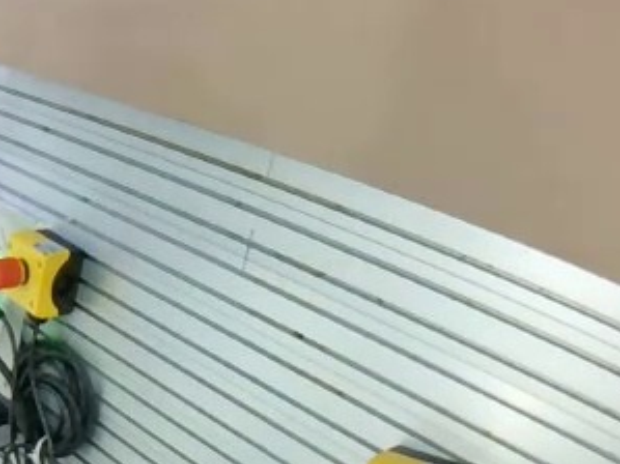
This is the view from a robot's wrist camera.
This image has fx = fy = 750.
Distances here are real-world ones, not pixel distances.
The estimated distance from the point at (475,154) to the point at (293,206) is 25.9 centimetres.
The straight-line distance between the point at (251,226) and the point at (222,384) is 15.8 centimetres.
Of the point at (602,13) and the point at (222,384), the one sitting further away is the point at (222,384).
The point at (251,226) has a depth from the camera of 68.8 centimetres.
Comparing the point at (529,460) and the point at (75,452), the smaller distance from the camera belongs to the point at (529,460).
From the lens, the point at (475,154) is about 42.9 centimetres away.
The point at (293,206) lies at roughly 66.2 centimetres from the camera.
